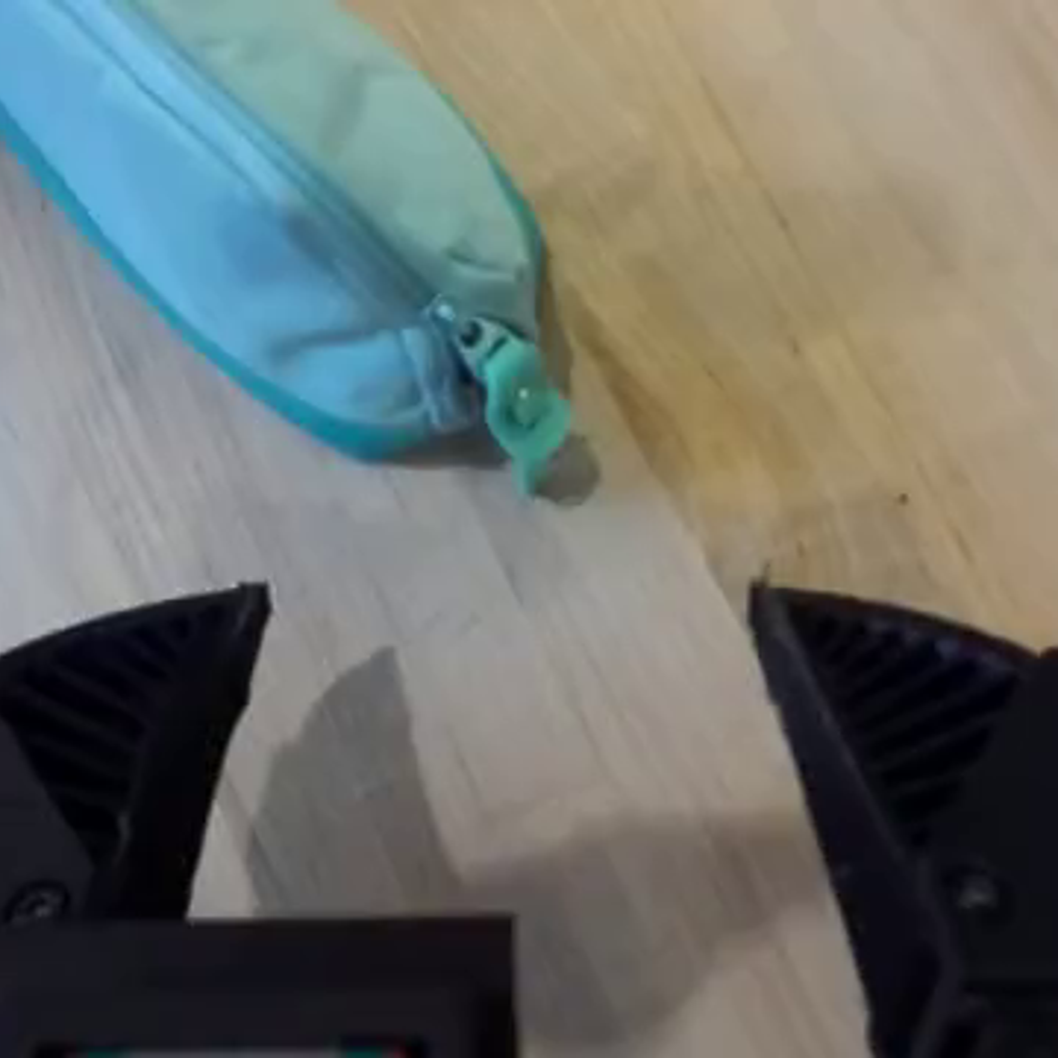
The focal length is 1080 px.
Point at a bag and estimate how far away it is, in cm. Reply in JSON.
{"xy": [274, 174], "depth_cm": 20.2}
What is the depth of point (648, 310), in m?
0.283
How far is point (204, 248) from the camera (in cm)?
23.0
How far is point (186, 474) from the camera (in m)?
0.290
